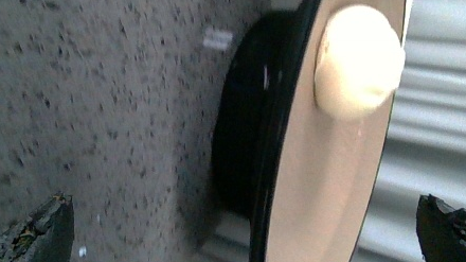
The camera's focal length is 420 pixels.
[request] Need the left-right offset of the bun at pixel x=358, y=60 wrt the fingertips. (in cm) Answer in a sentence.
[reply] The lateral move that lines the hand up with the bun at pixel x=358, y=60 is 6.4 centimeters to the right.
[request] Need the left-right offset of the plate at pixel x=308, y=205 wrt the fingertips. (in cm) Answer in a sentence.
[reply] The lateral move that lines the hand up with the plate at pixel x=308, y=205 is 5.5 centimeters to the right.
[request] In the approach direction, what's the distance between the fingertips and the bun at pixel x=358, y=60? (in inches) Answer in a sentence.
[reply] The axial distance from the jaws to the bun at pixel x=358, y=60 is 4.1 inches.
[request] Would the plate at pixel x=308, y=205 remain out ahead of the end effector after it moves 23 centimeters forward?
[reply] no
